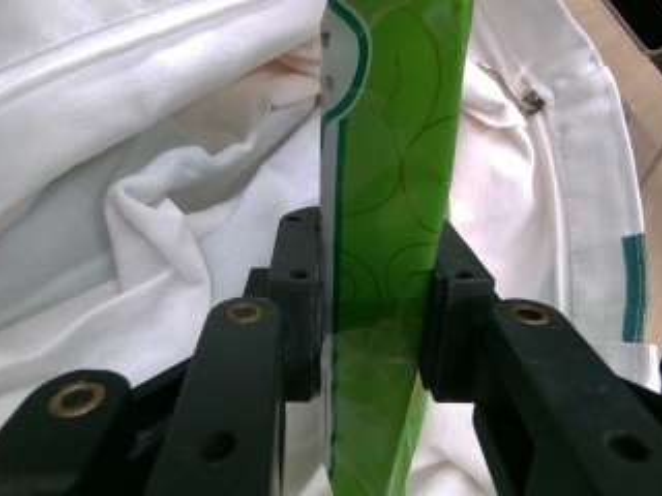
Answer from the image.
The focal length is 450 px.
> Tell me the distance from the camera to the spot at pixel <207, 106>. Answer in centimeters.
Around 18.3 centimeters.
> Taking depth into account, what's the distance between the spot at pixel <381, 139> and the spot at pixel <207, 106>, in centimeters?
Around 12.9 centimeters.
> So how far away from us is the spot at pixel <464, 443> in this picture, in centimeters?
Around 16.2 centimeters.
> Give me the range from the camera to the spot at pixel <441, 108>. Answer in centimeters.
Around 7.2 centimeters.
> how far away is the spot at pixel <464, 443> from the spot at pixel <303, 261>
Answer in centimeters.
Around 11.4 centimeters.
